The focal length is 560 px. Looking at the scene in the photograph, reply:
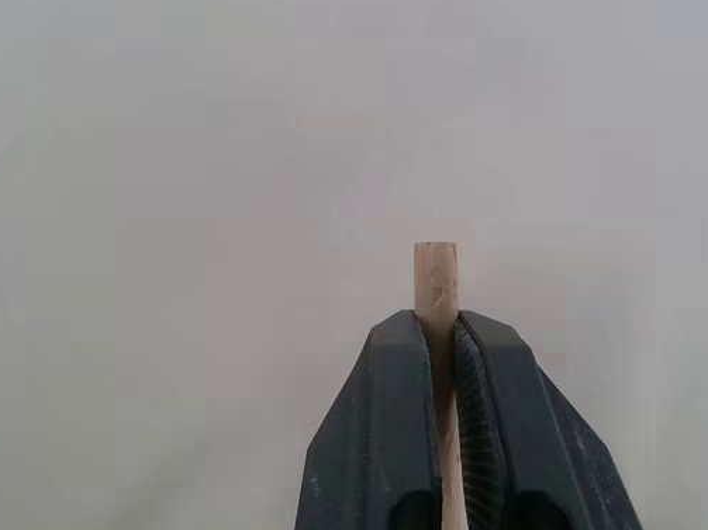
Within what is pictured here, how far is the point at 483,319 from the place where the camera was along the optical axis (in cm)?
9.0

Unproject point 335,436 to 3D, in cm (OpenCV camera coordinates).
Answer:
(-0.2, 2.1, 6.7)

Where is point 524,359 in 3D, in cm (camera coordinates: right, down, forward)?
(2.3, 1.3, 7.4)

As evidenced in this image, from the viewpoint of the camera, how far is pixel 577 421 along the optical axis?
0.222 feet

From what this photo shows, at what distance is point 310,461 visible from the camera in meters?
0.065

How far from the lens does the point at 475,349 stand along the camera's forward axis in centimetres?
7.8

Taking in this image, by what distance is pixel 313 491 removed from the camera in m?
0.061

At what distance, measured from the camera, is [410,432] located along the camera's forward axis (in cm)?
6.3

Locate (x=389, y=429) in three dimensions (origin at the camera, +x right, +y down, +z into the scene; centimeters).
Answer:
(0.4, 1.9, 6.4)

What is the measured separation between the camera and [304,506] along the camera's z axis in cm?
6.1

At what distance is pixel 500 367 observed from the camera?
0.237 ft

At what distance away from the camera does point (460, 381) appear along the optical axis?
0.271 feet
